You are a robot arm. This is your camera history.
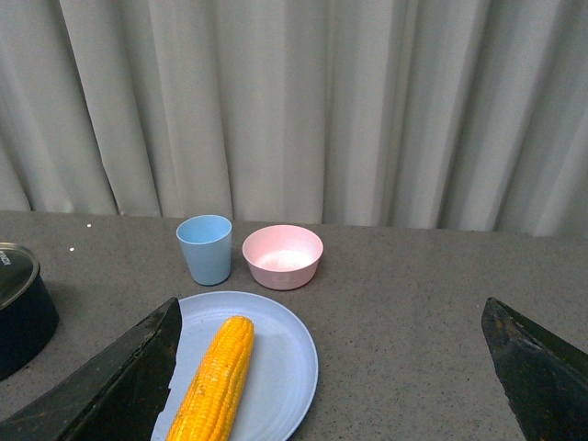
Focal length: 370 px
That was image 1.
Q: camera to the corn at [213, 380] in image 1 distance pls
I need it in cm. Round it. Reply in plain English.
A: Its depth is about 34 centimetres.
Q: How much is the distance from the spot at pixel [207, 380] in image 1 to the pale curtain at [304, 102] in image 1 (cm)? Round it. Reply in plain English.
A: approx 43 centimetres
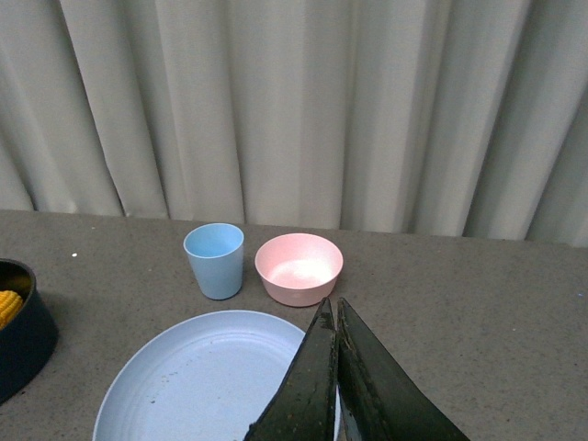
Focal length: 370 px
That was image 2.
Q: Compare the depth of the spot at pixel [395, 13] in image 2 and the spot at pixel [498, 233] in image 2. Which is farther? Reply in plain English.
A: The farther one is the spot at pixel [498, 233] in image 2.
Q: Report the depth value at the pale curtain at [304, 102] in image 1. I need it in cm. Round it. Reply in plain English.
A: Maybe 58 centimetres.
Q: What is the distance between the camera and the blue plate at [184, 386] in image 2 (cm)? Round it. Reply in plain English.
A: The camera is 38 centimetres from the blue plate at [184, 386] in image 2.
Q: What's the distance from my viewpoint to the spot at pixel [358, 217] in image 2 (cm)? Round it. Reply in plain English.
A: Roughly 65 centimetres from the viewpoint.
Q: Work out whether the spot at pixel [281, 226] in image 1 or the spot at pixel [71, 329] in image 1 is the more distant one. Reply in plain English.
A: The spot at pixel [281, 226] in image 1 is deeper.
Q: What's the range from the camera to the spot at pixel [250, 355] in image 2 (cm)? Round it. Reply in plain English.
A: Around 41 centimetres.
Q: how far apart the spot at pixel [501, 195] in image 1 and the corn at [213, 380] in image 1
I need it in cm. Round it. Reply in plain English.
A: Best guess: 58 centimetres.
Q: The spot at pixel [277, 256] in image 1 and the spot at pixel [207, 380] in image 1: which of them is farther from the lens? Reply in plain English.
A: It's the spot at pixel [277, 256] in image 1.
